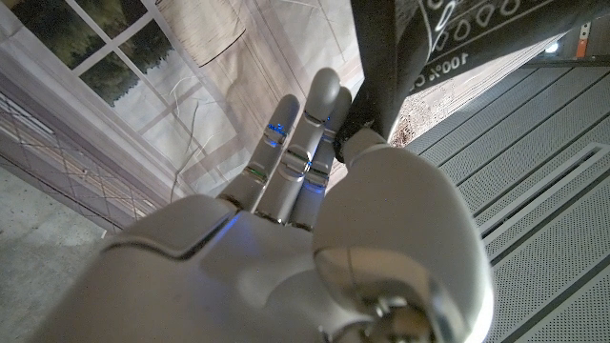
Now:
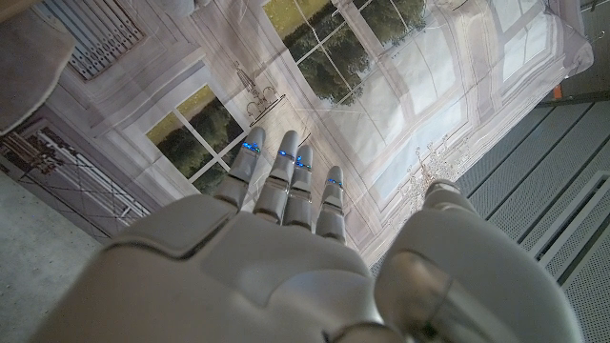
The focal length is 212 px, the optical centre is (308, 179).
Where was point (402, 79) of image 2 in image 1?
out of view
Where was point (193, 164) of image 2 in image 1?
[74, 48]
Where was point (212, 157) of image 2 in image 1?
[103, 43]
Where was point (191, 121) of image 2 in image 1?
out of view
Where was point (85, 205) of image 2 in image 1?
out of view
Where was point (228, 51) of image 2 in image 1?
out of view
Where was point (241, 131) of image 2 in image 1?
[145, 10]
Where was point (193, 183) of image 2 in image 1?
[81, 77]
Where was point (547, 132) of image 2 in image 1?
[554, 96]
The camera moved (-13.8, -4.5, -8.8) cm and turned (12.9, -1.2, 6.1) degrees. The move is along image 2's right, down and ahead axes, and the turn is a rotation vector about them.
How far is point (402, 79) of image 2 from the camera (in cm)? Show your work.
Match in image 1: out of view, so can't triangulate
Depth by eye: about 52.8 cm
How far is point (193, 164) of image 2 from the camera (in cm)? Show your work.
Match in image 1: (74, 48)
Lens distortion: small, but non-square pixels can throw off triangulation
Depth by eye: about 49.0 cm
